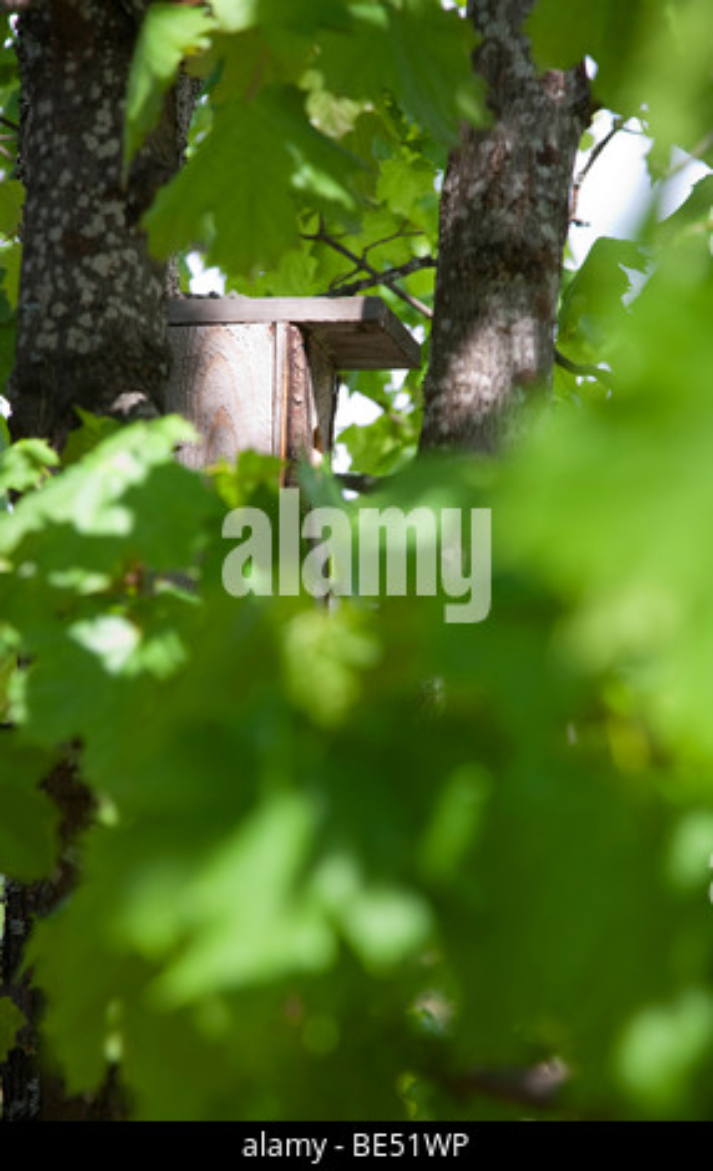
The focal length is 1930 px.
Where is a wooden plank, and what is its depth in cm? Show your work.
Position in the image: (320, 320)
Edges: (168, 302), (420, 347)
Size in pixels = sqrt((420 - 168)**2 + (347 - 302)**2) = 256 px
Real size ~ 26.6 cm
Distance = focal length * real size / size in pixels = 1930 * 26.6 / 256 = 200.5 cm
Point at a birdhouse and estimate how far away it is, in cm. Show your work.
Position in the image: (272, 369)
Edges: (168, 399), (407, 330)
Size in pixels = sqrt((407 - 168)**2 + (399 - 330)**2) = 249 px
Real size ~ 25.8 cm
Distance = focal length * real size / size in pixels = 1930 * 25.8 / 249 = 200.0 cm
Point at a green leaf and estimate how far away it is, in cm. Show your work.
Position in the image: (260, 185)
Edges: (163, 255), (317, 130)
Size in pixels = sqrt((317 - 163)**2 + (255 - 130)**2) = 198 px
Real size ~ 14.2 cm
Distance = focal length * real size / size in pixels = 1930 * 14.2 / 198 = 138.4 cm
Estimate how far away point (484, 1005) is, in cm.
107.6
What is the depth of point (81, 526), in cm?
133.7
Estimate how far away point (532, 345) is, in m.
1.991
